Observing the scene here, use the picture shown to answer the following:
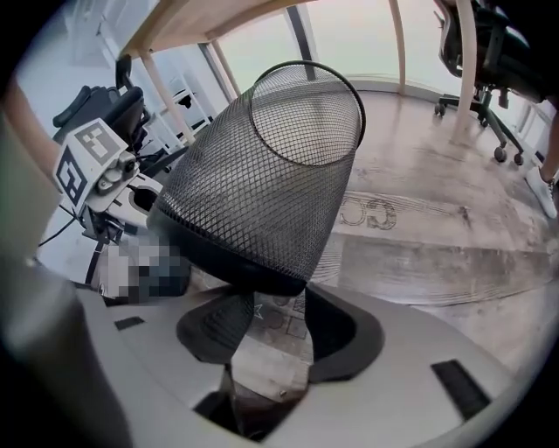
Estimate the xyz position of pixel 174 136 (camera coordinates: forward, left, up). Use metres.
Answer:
(0.832, 0.915, 0.728)

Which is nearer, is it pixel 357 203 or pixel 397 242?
pixel 397 242

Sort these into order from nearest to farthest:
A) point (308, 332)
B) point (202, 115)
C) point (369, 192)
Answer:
1. point (308, 332)
2. point (369, 192)
3. point (202, 115)

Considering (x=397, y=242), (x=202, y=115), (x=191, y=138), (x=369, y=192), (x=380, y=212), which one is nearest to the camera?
(x=397, y=242)

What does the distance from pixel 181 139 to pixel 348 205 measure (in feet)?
5.310

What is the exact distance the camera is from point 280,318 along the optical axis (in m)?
0.180

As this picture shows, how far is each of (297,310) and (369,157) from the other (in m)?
0.383

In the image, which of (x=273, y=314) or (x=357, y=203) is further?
(x=357, y=203)

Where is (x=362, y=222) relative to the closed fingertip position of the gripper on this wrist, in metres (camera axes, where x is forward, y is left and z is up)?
(0.112, -0.157, 0.050)

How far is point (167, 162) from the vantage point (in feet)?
1.808

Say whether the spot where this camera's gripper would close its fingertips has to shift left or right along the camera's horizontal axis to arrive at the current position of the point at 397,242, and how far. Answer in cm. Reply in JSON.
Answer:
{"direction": "right", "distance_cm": 20.8}

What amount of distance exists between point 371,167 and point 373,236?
0.183 m

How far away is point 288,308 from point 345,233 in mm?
159

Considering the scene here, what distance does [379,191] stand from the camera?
0.779 ft

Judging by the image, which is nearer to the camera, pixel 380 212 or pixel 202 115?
pixel 380 212

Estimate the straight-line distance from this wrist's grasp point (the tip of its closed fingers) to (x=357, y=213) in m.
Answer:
0.208

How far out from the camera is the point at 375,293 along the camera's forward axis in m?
0.160

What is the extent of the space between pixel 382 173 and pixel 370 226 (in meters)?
0.148

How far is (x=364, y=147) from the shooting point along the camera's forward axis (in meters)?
0.313

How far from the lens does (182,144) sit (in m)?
0.878

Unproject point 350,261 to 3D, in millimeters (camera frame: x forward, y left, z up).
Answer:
(196, -114, -66)

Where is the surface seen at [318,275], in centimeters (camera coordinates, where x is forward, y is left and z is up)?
(20.0, -6.1, -8.8)

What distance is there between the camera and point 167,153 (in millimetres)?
1031

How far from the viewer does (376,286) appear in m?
0.163

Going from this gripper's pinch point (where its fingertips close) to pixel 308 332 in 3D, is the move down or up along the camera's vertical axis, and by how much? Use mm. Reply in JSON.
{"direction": "down", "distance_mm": 112}

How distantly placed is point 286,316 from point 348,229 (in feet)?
0.593

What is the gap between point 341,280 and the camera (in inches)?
7.32
